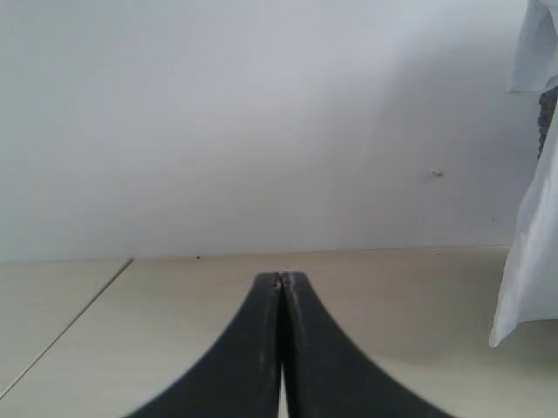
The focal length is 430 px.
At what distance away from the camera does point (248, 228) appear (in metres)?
0.72

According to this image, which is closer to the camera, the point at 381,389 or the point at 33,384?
the point at 381,389

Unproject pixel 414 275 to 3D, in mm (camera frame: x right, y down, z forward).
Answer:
(196, 123, 616)

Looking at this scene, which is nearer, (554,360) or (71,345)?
(554,360)

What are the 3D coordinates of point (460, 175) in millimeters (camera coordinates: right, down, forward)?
(275, -21, 649)

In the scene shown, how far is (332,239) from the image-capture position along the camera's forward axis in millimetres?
710

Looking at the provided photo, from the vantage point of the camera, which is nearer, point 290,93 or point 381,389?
point 381,389

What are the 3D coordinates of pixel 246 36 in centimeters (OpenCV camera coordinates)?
(-4.4, -21.7, 60.7)

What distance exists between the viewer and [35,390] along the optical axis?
463 mm

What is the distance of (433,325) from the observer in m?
0.50

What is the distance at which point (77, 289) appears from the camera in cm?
68.0

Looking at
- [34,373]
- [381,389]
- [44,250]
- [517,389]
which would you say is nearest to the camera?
[381,389]

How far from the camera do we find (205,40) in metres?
0.61

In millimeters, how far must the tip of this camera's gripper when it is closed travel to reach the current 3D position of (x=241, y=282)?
543

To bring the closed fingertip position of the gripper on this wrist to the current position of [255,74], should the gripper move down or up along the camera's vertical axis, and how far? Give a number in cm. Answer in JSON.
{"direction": "up", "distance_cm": 20.0}

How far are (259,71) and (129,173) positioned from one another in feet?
0.90

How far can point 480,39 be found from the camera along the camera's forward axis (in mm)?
577

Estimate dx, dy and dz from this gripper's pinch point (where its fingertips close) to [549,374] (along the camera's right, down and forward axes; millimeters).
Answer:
(257, 144, 292)

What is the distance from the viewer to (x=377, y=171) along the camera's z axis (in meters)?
0.66

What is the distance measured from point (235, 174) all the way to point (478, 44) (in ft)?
1.28

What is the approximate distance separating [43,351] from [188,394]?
0.57 metres

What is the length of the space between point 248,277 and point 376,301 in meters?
0.20

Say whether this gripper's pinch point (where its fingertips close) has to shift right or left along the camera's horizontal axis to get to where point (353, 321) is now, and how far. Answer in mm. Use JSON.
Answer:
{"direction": "right", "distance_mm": 91}

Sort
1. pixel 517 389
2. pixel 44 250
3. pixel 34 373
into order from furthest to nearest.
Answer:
pixel 44 250 → pixel 34 373 → pixel 517 389

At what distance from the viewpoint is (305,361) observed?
0.07 m

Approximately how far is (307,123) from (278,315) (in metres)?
0.57

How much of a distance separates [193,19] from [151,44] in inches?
2.89
